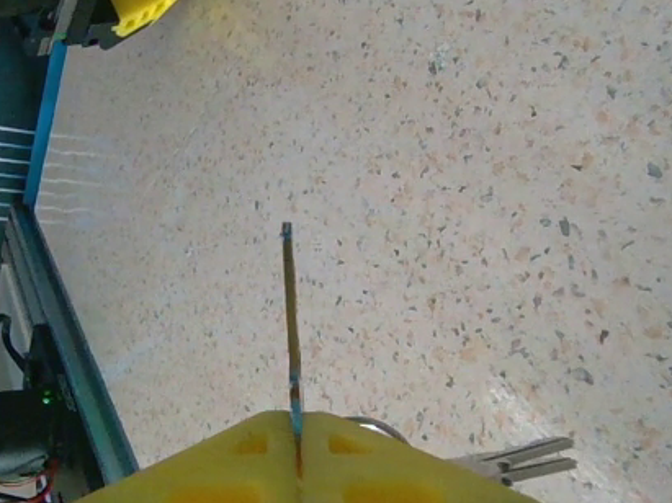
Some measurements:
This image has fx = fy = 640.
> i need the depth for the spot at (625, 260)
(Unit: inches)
6.4 inches
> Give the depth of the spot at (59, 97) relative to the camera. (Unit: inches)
22.7 inches
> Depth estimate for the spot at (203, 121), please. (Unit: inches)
13.5 inches
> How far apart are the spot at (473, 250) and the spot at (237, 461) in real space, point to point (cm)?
13.5 centimeters
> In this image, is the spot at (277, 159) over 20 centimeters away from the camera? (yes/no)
Yes
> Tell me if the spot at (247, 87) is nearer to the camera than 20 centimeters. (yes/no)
No
